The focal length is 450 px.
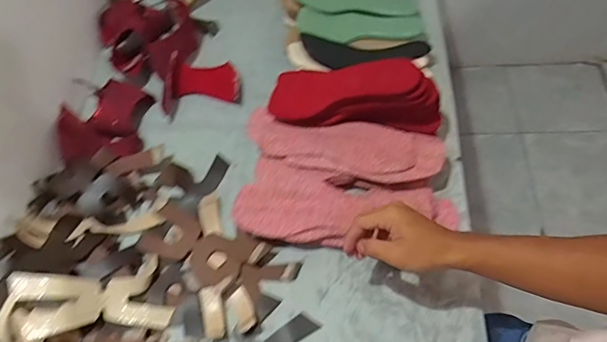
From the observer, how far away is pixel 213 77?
84.4cm

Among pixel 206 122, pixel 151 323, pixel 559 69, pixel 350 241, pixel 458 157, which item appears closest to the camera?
pixel 350 241

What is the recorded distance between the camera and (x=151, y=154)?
0.755 meters

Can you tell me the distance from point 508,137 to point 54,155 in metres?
1.432

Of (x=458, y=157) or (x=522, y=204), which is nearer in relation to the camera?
(x=458, y=157)

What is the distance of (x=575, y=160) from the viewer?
153.3cm

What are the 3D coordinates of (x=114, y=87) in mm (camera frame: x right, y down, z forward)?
(-348, -154, 828)

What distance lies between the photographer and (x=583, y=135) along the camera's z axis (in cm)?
158.9

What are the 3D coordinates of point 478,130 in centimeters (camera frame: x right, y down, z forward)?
(63.3, -14.5, 161.0)

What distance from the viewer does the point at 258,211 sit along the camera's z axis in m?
0.655

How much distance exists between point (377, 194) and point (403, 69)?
189 mm

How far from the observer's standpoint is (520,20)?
5.029ft

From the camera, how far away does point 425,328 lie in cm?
61.6

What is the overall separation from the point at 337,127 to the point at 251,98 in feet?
0.667

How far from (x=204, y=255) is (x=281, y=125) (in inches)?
9.26

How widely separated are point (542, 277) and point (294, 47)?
535 millimetres

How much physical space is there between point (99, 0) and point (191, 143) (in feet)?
1.342

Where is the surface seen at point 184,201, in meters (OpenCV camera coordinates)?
(-0.195, 0.050, 0.731)

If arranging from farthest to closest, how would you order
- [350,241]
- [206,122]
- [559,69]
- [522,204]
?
[559,69], [522,204], [206,122], [350,241]

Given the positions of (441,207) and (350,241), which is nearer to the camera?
(350,241)

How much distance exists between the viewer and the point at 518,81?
5.701 ft

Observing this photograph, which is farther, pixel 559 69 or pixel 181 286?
pixel 559 69

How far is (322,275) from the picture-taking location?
0.660 metres
